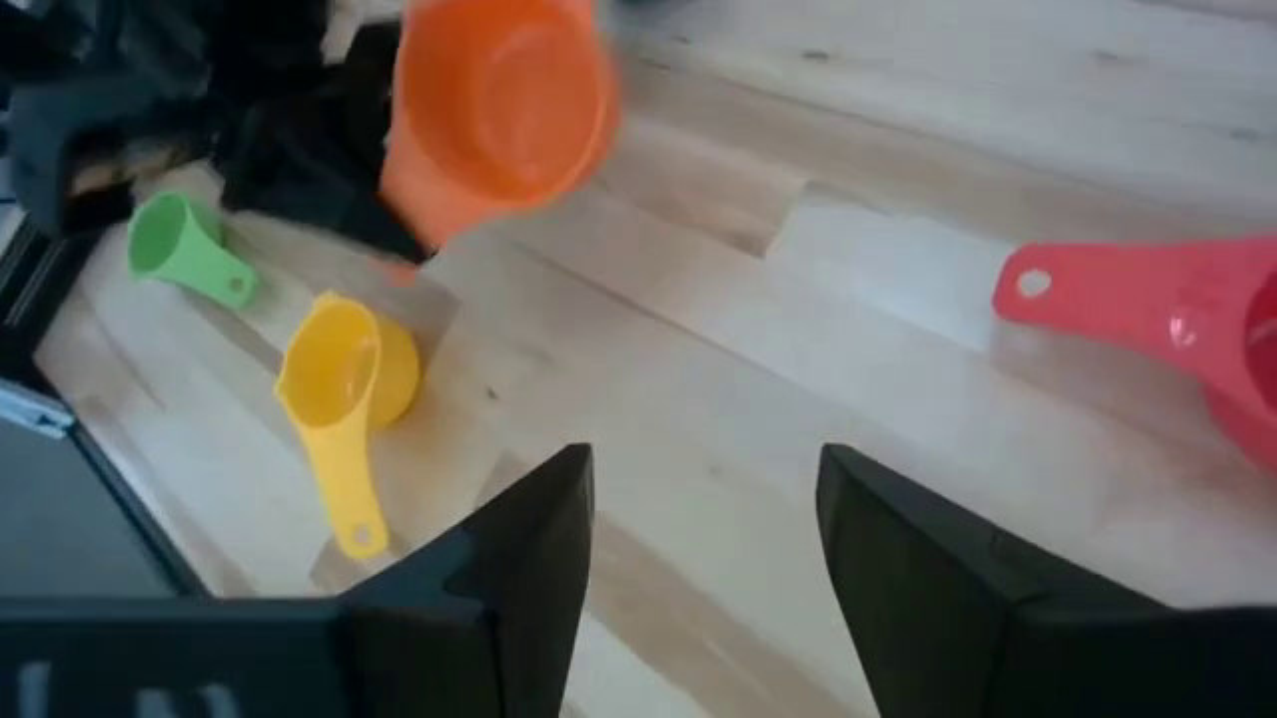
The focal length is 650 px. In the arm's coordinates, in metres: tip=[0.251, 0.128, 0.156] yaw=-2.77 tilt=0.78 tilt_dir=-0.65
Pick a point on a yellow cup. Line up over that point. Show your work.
Yellow cup: pixel (352, 365)
Going straight down, the gripper lands at: (868, 517)
Error right in the image: about -0.267 m
Error up in the image: about 0.088 m
Image right, in the arm's axes = (cos(yaw), sin(yaw)) = (cos(-2.77), sin(-2.77)) = (-0.932, -0.363)
Image up, in the arm's axes = (-sin(yaw), cos(yaw)) = (0.363, -0.932)
Move = error right * image right + error up * image up = -0.267 * (-0.932, -0.363) + 0.088 * (0.363, -0.932) = (0.281, 0.015) m
Goal = tip + move = (0.251, 0.128) + (0.281, 0.015) = (0.532, 0.143) m
Length of the move = sqrt(0.281^2 + 0.015^2) = 0.281 m
Lined up before the move (within 0.02 m)? 0.281 >= 0.02, so no
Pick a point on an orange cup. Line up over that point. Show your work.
Orange cup: pixel (507, 96)
Going straight down, the gripper lands at: (868, 517)
Error right in the image: about -0.109 m
Error up in the image: about 0.163 m
Image right, in the arm's axes = (cos(yaw), sin(yaw)) = (cos(-2.77), sin(-2.77)) = (-0.932, -0.363)
Image up, in the arm's axes = (-sin(yaw), cos(yaw)) = (0.363, -0.932)
Move = error right * image right + error up * image up = -0.109 * (-0.932, -0.363) + 0.163 * (0.363, -0.932) = (0.161, -0.112) m
Goal = tip + move = (0.251, 0.128) + (0.161, -0.112) = (0.412, 0.016) m
Length of the move = sqrt(0.161^2 + (-0.112)^2) = 0.196 m
Lined up before the move (within 0.02 m)? 0.196 >= 0.02, so no
